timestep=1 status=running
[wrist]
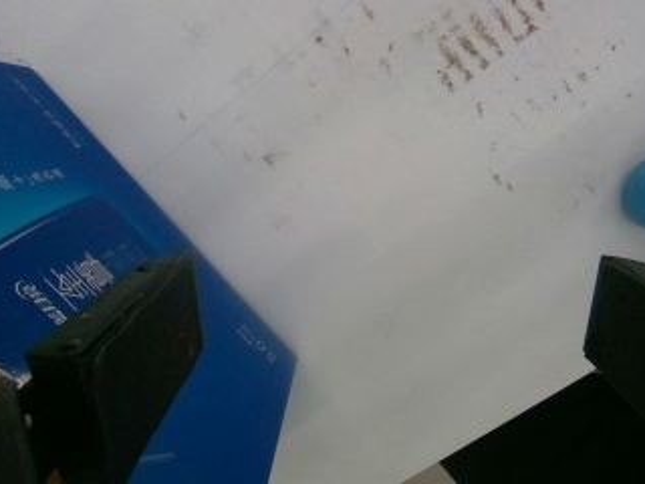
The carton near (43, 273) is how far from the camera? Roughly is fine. 18 cm
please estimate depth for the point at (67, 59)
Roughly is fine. 27 cm
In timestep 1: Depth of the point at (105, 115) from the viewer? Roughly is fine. 28 cm
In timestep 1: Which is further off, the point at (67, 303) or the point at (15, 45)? The point at (15, 45)
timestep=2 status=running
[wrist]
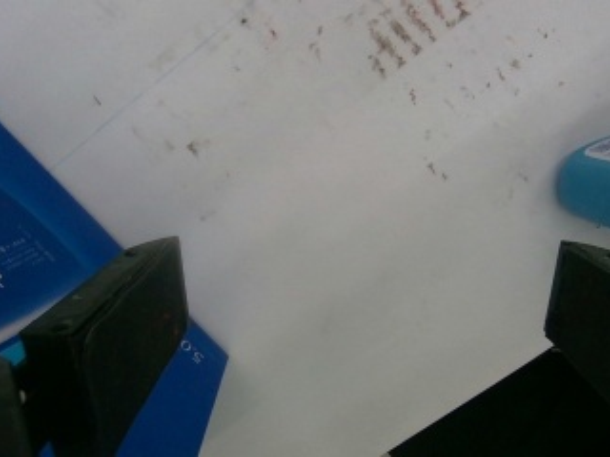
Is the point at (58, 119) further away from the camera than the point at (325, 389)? No
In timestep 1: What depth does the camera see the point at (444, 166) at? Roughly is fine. 28 cm
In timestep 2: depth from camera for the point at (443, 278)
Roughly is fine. 28 cm
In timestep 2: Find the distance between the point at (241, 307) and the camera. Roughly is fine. 28 cm
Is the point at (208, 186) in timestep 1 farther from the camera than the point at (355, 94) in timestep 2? Yes
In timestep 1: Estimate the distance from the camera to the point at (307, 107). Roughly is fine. 27 cm
